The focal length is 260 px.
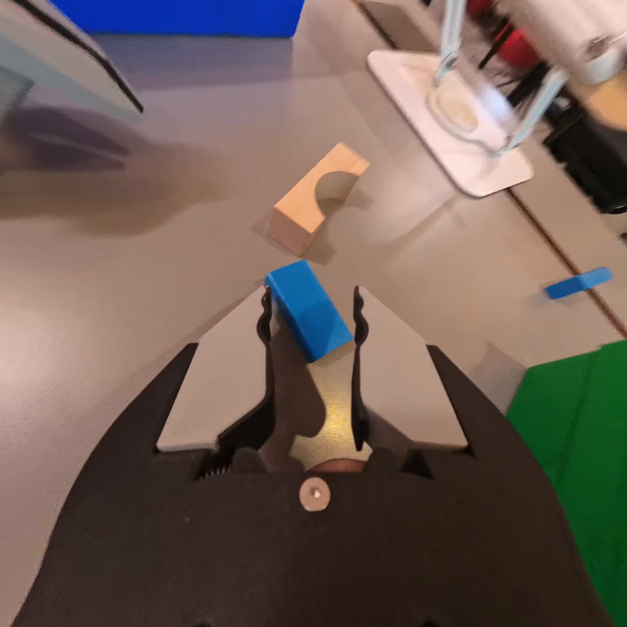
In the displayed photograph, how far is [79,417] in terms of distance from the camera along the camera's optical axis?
0.394 ft

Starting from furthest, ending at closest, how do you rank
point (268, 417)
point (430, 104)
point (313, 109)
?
point (430, 104)
point (313, 109)
point (268, 417)

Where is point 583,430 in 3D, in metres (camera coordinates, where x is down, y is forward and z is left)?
(0.064, 0.143, -0.147)

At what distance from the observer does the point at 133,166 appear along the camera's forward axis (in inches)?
6.76

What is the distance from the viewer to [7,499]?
104 millimetres

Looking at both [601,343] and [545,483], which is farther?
[601,343]

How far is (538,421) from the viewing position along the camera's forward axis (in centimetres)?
17.1

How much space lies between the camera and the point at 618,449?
123mm

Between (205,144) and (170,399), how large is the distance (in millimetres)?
199

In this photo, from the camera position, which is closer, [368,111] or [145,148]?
[145,148]

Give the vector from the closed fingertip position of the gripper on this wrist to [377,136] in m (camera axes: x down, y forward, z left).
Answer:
(-0.170, 0.121, -0.067)

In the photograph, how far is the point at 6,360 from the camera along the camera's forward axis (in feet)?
0.39

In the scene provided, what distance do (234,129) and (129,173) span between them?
9.1 centimetres

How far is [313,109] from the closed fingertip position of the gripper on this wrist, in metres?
0.21

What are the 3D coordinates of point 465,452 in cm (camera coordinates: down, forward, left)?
(3.2, 6.1, -3.5)

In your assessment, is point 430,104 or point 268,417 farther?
point 430,104

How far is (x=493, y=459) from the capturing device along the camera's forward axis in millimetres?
59

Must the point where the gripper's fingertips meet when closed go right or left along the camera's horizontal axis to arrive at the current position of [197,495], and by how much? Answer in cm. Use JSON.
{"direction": "left", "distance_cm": 2.1}

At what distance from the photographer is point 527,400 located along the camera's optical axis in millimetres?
194

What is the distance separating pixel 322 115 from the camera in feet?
0.84

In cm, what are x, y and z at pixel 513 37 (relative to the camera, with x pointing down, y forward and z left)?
(-271.6, 258.5, -196.9)

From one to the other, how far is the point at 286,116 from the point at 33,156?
0.18 meters

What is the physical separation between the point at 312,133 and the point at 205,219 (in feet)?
0.46

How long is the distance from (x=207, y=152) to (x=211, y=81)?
0.264ft

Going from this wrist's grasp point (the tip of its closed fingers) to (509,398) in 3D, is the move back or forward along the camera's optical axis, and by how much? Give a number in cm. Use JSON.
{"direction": "forward", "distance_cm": 5.6}

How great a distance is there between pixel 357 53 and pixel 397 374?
16.19 inches

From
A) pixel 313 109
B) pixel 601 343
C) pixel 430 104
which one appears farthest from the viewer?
pixel 430 104
